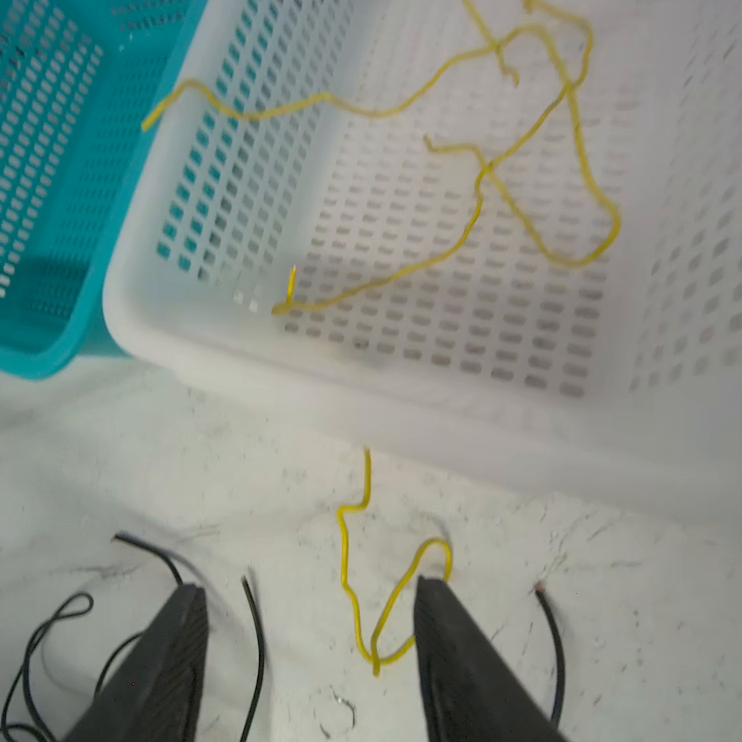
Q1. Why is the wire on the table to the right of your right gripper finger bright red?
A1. That wire isn't bright red; it is black.

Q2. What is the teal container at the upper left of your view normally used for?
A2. Holding or storing items

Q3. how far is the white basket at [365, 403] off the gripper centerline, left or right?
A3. right by 2.2 cm

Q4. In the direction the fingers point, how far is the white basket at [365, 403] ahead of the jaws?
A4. 6.7 cm

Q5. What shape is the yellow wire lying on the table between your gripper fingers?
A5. It is an irregular, bent line that curves back into a loop near its lower end.

